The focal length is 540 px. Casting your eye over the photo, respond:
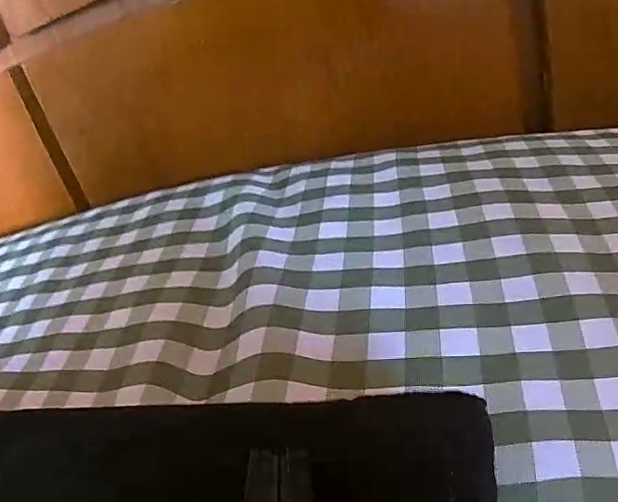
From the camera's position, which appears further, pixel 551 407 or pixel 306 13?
pixel 306 13

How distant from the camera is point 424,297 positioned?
9.18 inches

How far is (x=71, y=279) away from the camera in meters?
0.324

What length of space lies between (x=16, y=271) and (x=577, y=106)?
44.1 centimetres

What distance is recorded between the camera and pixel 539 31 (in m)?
0.335

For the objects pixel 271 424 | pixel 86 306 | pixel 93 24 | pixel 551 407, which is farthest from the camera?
pixel 93 24

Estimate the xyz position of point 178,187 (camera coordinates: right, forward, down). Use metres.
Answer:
(-0.100, 0.402, -0.050)

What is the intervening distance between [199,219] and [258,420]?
21.5 cm

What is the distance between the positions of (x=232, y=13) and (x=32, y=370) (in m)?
0.264

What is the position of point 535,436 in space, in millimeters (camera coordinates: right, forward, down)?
(78, 163, 61)

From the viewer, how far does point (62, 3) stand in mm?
336

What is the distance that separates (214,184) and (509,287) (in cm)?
23.1

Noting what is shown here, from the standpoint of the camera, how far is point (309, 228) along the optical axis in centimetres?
30.1

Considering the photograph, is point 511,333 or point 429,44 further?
point 429,44

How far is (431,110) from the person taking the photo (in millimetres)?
375

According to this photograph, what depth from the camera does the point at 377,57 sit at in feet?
1.171

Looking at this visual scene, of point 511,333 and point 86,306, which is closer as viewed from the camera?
point 511,333

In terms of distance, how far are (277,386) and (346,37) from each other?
251 millimetres

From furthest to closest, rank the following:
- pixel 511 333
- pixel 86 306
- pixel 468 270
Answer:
pixel 86 306 > pixel 468 270 > pixel 511 333

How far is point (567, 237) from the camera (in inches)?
9.65

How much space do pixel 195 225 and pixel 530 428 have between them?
0.239 m

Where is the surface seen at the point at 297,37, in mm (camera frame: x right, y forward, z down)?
(-7, 353, -150)

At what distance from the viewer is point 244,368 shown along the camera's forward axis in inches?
8.71
